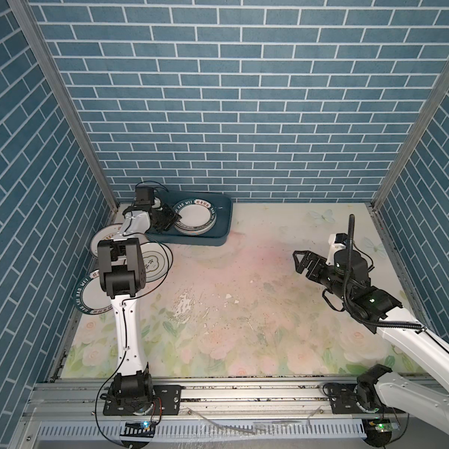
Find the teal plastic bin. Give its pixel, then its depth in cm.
(222, 201), 120.3 cm
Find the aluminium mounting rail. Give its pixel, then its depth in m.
(217, 412), 0.743 m
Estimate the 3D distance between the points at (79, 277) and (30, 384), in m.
0.349
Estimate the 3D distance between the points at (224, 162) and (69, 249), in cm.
64.6
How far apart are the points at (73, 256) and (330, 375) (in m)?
0.933
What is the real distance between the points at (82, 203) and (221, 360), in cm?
75.5
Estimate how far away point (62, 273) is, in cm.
91.3
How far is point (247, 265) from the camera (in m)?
1.050
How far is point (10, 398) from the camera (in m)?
0.689
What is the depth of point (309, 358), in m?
0.827
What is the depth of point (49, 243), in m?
0.844
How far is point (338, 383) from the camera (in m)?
0.746
